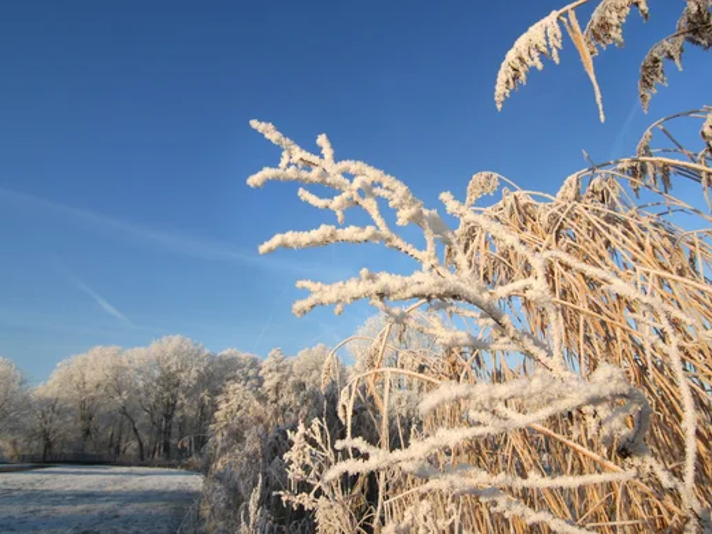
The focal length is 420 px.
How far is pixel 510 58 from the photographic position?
2.02 meters

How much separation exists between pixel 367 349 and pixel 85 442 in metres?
44.6

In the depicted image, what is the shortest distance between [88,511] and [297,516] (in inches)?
288

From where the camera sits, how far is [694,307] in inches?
43.3

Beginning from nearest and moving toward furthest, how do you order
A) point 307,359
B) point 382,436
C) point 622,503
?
1. point 622,503
2. point 382,436
3. point 307,359

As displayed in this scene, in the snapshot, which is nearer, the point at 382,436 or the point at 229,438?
the point at 382,436

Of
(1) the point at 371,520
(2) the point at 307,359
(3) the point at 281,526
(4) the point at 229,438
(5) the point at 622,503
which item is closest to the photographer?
(5) the point at 622,503

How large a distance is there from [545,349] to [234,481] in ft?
22.5

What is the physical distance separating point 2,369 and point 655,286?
4048 cm

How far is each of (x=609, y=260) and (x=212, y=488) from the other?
7.69m

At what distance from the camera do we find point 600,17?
2.22 meters

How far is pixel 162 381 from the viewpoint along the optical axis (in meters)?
36.8

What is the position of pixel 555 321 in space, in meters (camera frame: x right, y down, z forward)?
(0.33, 0.09, 0.68)

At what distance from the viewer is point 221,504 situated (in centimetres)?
650

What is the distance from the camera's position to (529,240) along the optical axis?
1.42 metres

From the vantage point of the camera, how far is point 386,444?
1.35 meters

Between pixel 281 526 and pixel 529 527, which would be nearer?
pixel 529 527

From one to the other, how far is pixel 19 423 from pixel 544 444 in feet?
132

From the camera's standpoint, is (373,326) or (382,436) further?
(373,326)

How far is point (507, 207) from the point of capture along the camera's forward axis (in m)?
1.64

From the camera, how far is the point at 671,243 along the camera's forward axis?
138cm

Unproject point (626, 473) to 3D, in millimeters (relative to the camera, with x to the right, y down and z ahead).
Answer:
(426, 324, 646)

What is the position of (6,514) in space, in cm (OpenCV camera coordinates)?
(-784, 555, 965)
